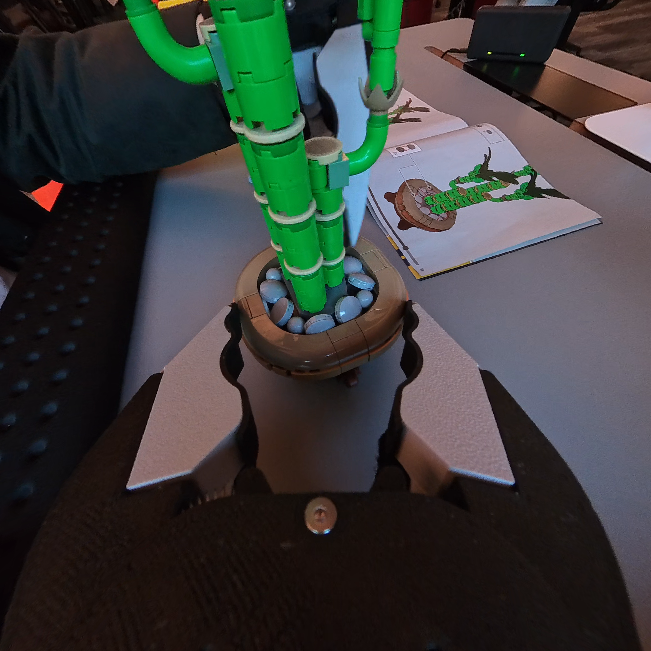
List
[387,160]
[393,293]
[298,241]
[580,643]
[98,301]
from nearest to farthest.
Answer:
[580,643] < [298,241] < [393,293] < [98,301] < [387,160]

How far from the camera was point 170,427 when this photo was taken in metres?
0.071

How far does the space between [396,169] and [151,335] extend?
0.904 feet

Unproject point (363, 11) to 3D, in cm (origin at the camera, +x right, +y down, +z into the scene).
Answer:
(1.1, -8.7, 7.6)

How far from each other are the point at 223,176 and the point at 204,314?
0.207 meters

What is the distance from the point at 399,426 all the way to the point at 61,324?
24.4 cm

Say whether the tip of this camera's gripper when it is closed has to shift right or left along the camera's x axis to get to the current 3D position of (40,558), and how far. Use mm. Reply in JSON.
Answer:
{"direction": "left", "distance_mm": 49}

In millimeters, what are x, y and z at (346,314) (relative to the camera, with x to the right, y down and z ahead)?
(11, -6, 141)

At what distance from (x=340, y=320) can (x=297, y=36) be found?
148mm

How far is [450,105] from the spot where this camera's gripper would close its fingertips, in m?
0.419

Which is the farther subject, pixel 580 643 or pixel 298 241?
pixel 298 241

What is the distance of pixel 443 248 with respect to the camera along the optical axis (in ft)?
0.773

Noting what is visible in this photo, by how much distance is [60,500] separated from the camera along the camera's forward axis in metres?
0.056

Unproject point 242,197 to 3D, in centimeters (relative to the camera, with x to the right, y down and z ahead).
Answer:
(-9.2, -14.2, 30.4)

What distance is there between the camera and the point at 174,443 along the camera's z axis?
6.7 centimetres

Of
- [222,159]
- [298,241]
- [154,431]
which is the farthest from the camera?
[222,159]

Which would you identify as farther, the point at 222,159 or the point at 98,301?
the point at 222,159

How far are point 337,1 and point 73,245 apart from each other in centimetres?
27.2

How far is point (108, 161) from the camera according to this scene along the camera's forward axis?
28.2cm

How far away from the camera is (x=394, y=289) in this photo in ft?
0.483

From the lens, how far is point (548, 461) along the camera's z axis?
6.3cm

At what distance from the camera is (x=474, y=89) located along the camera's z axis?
1.346ft

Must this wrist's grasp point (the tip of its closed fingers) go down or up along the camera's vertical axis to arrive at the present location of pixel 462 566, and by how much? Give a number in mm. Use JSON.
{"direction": "down", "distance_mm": 52}

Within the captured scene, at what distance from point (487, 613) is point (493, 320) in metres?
0.187

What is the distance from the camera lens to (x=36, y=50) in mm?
239

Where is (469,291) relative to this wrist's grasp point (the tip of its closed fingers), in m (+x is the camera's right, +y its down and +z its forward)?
(0.112, -0.013, 0.056)

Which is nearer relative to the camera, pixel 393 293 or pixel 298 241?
pixel 298 241
